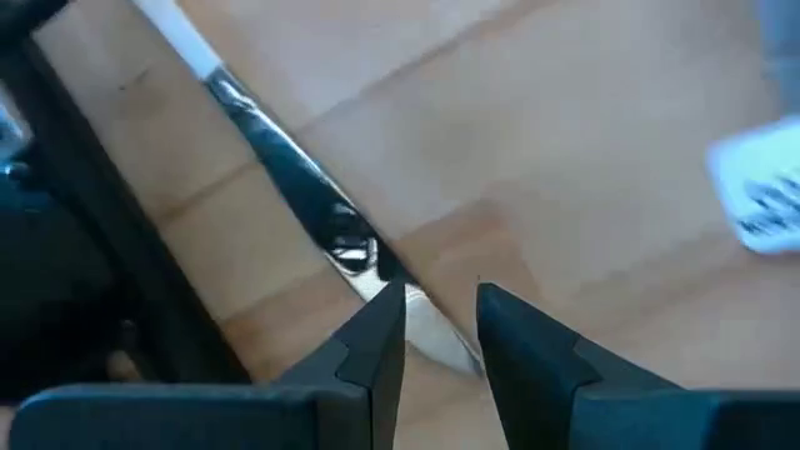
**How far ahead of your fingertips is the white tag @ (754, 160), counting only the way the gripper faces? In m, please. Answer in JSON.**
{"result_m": 0.021}

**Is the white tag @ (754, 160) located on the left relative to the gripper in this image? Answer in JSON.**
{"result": false}

